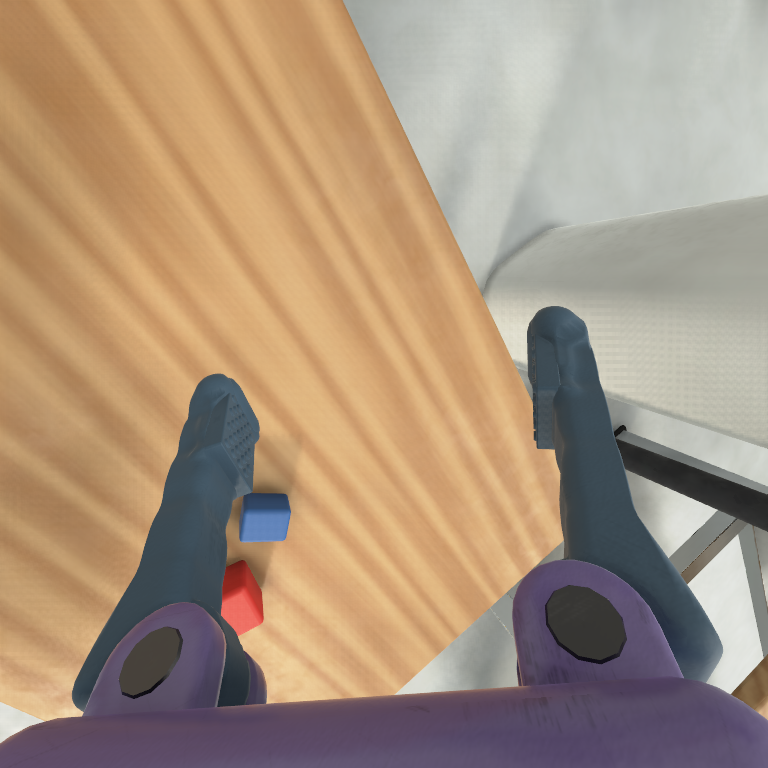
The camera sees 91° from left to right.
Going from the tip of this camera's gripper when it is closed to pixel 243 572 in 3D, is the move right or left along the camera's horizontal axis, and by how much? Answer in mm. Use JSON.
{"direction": "left", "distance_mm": 159}

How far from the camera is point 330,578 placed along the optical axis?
0.497 meters

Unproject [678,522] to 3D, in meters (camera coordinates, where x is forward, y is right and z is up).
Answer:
(2.114, 1.672, -0.786)

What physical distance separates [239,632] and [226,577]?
0.196 ft

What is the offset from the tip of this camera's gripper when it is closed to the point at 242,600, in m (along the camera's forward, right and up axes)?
(0.267, -0.152, -0.238)

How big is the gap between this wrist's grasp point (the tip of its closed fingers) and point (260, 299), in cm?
28.5

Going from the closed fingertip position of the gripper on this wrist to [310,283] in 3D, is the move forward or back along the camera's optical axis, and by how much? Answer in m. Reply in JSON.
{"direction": "forward", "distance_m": 0.256}

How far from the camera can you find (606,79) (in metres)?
1.249

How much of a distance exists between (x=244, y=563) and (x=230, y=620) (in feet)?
0.186

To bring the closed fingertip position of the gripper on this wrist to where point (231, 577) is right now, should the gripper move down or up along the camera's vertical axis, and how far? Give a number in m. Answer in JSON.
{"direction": "down", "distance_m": 0.221}

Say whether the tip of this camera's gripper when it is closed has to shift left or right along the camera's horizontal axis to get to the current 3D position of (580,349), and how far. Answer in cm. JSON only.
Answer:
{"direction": "right", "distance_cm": 5.6}

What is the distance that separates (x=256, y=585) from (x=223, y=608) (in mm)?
52

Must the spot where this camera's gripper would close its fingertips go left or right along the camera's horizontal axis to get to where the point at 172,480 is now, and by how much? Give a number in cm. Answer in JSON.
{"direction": "left", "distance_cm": 5.4}

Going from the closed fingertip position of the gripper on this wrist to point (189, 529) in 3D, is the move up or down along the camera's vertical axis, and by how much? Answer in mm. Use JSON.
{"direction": "down", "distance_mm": 36}

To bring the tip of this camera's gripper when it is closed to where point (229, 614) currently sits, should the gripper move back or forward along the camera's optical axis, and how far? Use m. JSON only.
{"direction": "forward", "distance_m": 0.266}

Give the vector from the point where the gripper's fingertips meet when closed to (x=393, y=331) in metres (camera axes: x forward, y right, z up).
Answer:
(0.303, 0.012, 0.058)

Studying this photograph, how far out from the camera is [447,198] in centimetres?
116.3

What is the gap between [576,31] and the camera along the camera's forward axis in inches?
46.08

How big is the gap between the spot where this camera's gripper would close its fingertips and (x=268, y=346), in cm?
28.7

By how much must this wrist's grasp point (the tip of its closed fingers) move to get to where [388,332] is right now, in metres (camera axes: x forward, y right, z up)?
(0.301, 0.006, 0.057)
